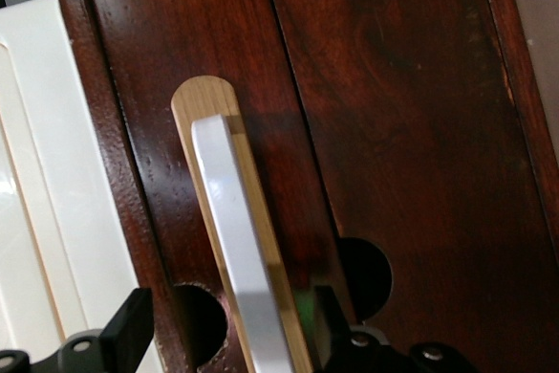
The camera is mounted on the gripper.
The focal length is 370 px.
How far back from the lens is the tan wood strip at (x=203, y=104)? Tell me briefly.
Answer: Roughly 0.167 m from the viewpoint.
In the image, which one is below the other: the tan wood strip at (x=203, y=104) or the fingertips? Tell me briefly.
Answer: In the image, the fingertips are below the tan wood strip at (x=203, y=104).
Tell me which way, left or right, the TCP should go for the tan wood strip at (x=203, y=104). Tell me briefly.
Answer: Easy: left.
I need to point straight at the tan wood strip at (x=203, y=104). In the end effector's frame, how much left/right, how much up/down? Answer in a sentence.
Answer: The gripper should go 0.012 m to the left and 0.077 m up.
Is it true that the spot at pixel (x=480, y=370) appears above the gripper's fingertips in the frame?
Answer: No.
